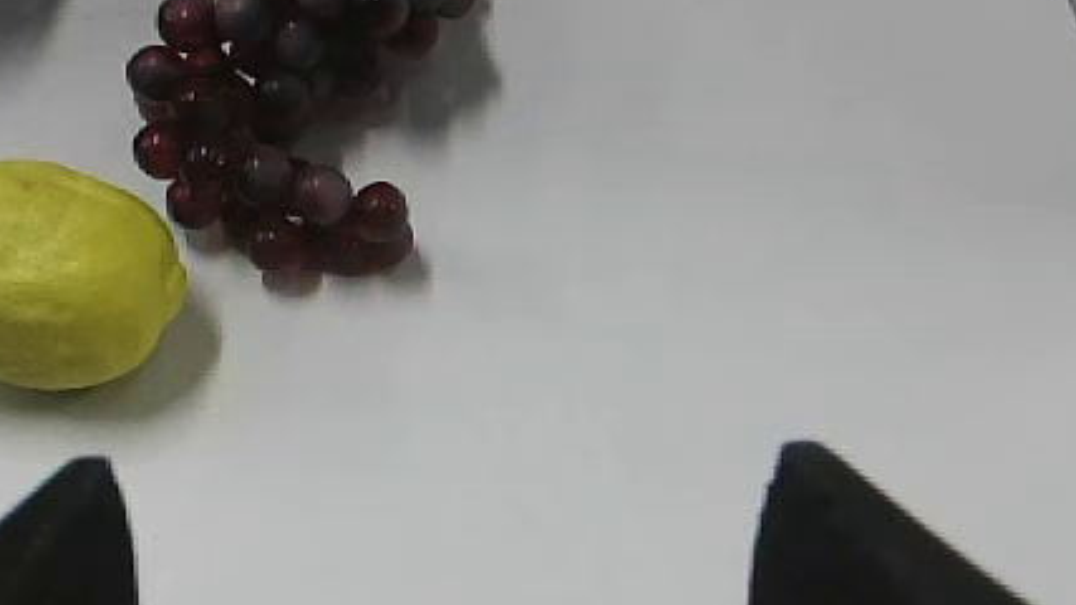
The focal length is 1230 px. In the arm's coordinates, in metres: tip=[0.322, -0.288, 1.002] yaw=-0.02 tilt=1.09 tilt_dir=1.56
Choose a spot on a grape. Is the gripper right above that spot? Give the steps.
Grape: pixel (313, 18)
Spot straight below the gripper: below the image
Gap right in the image ≈ -0.044 m
Gap up in the image ≈ 0.263 m
Image right, in the arm's axes = (cos(yaw), sin(yaw)) = (cos(-0.02), sin(-0.02)) = (1.000, -0.020)
Image up, in the arm's axes = (-sin(yaw), cos(yaw)) = (0.020, 1.000)
Move = gap right · image right + gap up · image up = -0.044 · (1.000, -0.020) + 0.263 · (0.020, 1.000) = (-0.039, 0.264) m
Goal = tip + move = (0.322, -0.288) + (-0.039, 0.264) = (0.283, -0.024) m
Length of the move = √((-0.039)² + 0.264²) = 0.267 m
Lined up (within 0.02 m)? 0.267 ≥ 0.02, so no
